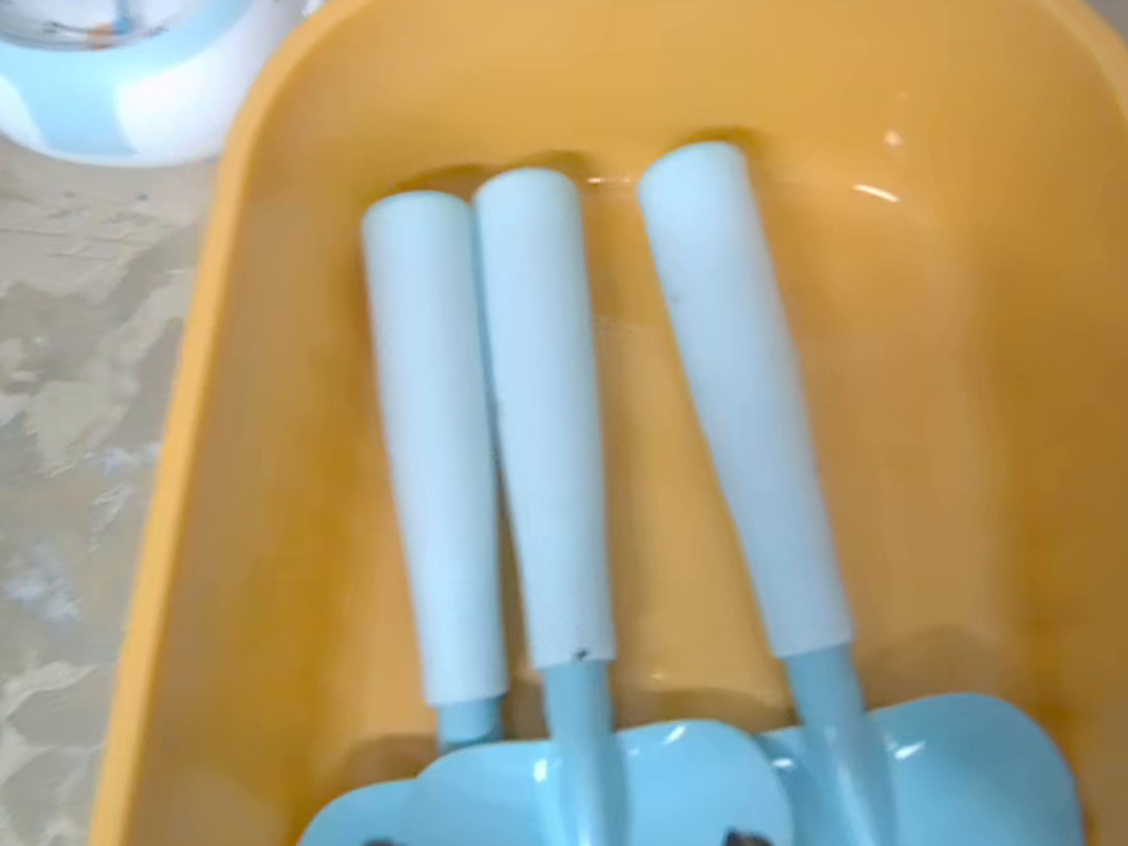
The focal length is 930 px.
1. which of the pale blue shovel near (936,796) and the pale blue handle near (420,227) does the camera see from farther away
The pale blue handle
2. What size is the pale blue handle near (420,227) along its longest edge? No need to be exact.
~11cm
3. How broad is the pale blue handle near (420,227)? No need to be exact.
~2cm
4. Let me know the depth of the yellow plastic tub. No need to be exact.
~20cm
